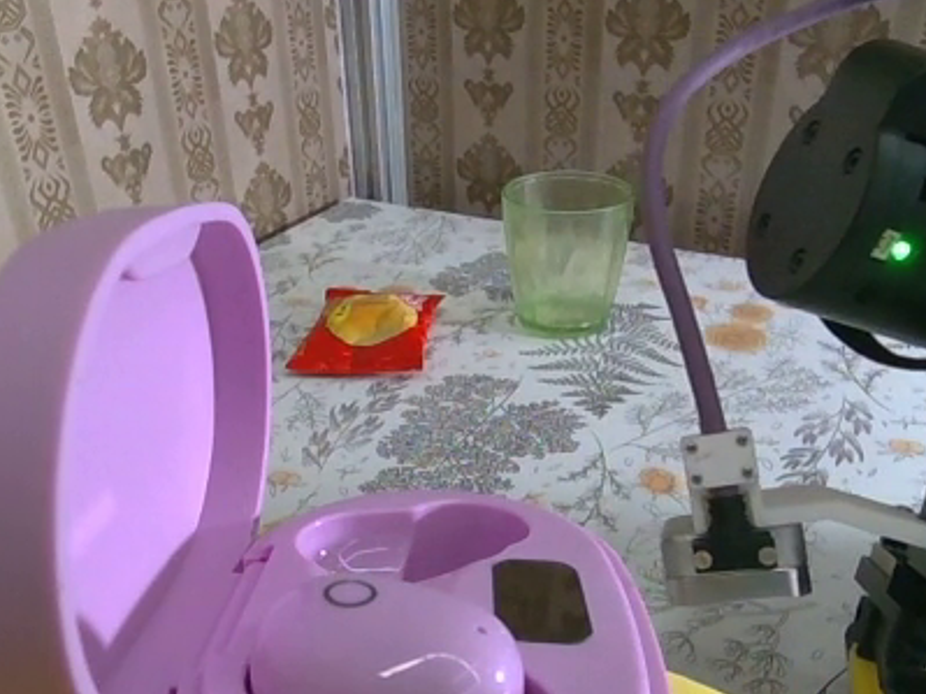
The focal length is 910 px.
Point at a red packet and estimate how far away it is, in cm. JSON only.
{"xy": [370, 333], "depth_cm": 57.9}
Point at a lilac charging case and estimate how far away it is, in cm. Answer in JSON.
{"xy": [112, 581], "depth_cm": 7.8}
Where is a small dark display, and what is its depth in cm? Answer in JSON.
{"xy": [539, 593], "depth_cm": 8.3}
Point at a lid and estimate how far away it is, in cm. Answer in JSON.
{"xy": [107, 423], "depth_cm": 7.8}
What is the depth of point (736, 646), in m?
0.359
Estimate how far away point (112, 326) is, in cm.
7.7
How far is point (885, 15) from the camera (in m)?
0.622
